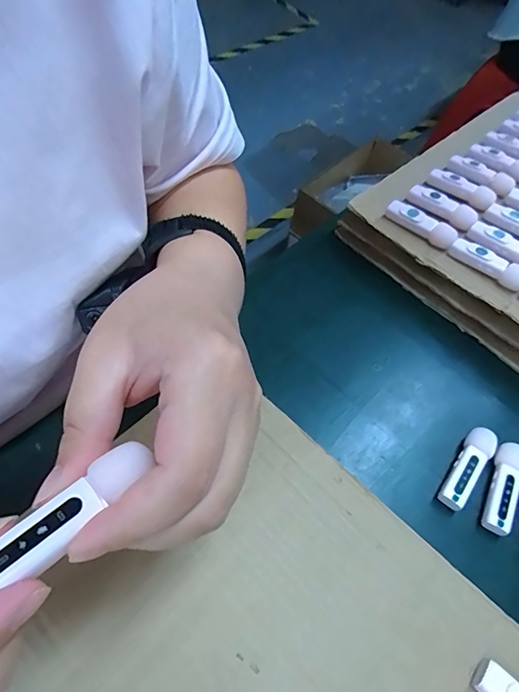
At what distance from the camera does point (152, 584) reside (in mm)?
229

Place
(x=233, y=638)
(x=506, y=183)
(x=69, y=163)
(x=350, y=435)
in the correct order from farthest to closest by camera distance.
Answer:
(x=506, y=183) > (x=350, y=435) > (x=233, y=638) > (x=69, y=163)

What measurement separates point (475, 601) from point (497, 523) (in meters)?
0.056

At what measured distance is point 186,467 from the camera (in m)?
0.126

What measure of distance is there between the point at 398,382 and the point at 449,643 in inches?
6.86

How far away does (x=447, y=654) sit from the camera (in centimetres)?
22.2

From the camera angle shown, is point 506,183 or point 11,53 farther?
point 506,183

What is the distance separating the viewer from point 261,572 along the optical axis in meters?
0.238

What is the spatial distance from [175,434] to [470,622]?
0.214m

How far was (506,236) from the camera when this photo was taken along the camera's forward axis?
1.174 feet

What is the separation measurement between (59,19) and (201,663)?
30.1cm

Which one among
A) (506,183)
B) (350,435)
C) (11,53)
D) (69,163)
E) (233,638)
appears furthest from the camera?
(506,183)

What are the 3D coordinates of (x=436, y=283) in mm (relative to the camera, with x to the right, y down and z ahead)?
(153, -55, 364)

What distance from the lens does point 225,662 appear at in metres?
0.214

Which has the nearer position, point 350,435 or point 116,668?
point 116,668

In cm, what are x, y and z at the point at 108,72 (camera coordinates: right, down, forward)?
(-6.5, -11.8, 18.1)

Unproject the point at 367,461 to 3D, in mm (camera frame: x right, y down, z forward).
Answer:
(77, 83, 301)

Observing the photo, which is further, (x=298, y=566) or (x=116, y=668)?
(x=298, y=566)

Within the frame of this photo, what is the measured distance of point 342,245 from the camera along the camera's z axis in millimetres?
422

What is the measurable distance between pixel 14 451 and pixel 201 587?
154 mm

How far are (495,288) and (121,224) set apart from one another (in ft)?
0.969

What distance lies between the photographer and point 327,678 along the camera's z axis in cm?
21.3

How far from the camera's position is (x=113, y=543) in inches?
5.03
